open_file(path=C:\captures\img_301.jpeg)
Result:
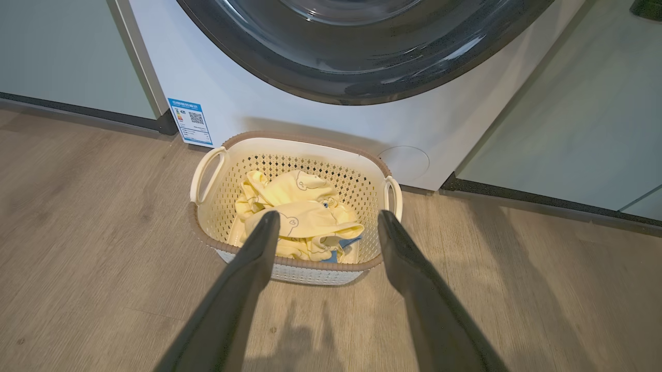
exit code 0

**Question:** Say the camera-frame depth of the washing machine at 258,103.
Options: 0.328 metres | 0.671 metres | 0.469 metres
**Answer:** 0.469 metres

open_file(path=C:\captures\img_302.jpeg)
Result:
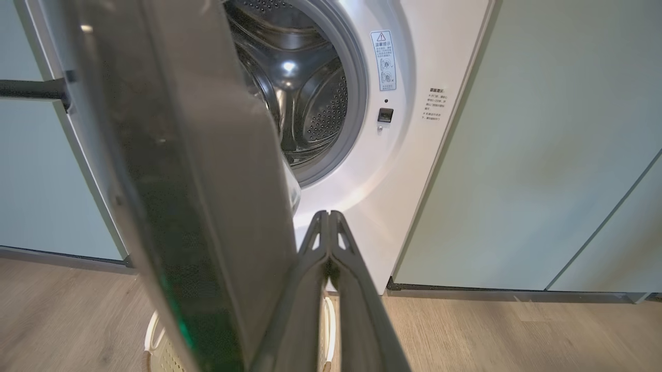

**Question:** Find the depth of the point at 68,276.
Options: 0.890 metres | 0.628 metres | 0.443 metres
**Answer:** 0.628 metres

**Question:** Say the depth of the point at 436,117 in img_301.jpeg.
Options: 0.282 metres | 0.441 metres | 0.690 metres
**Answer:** 0.441 metres

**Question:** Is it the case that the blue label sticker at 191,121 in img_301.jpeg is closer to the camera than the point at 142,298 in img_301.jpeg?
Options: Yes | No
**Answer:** No

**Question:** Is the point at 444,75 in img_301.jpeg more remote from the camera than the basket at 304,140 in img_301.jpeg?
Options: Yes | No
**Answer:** No

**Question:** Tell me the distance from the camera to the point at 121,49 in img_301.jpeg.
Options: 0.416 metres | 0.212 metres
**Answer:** 0.416 metres

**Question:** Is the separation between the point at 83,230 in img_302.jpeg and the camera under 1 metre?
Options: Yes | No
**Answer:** Yes

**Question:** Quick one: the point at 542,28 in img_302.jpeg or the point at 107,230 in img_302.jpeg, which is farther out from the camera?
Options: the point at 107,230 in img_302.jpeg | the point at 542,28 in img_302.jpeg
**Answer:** the point at 107,230 in img_302.jpeg

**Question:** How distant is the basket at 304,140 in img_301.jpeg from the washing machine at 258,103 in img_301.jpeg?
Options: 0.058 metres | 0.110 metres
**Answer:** 0.110 metres

